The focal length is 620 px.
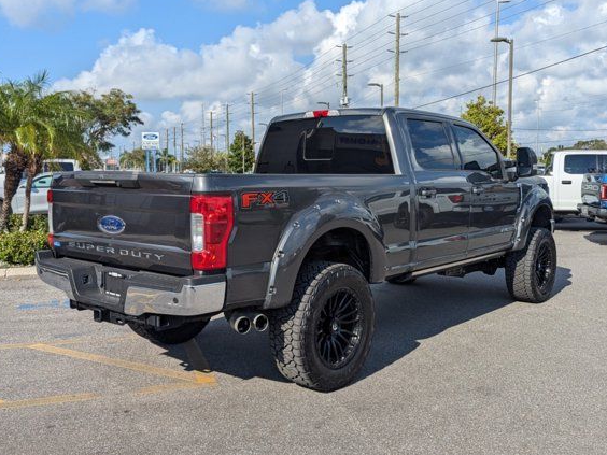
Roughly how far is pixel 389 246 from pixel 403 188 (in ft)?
1.61

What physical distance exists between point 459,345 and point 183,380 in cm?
241

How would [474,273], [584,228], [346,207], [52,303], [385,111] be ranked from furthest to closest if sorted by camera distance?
[584,228]
[474,273]
[52,303]
[385,111]
[346,207]

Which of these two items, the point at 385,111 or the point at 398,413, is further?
the point at 385,111

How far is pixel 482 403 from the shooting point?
410 centimetres

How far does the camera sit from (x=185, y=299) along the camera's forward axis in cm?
352

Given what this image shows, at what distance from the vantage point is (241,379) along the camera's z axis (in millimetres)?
4593

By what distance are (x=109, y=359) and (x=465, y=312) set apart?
3.75m

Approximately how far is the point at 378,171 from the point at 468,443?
8.14 ft

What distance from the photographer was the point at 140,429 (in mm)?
3698

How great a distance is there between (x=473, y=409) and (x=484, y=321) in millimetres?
2467

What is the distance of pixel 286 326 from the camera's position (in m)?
4.06

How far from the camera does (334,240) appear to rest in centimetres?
453

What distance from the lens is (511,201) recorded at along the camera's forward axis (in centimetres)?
664

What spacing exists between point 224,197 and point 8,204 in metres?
8.61

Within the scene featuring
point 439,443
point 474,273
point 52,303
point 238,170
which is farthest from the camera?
point 238,170

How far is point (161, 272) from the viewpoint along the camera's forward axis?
12.6ft

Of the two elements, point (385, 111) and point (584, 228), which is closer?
point (385, 111)

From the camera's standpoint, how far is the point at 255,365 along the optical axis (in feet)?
16.1

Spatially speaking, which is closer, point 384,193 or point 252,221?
point 252,221

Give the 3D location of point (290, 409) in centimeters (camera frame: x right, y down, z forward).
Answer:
(-9, 118, 402)

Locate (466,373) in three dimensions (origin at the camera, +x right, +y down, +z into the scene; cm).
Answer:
(124, 111, 470)

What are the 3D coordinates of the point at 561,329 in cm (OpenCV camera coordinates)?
(249, 99, 598)
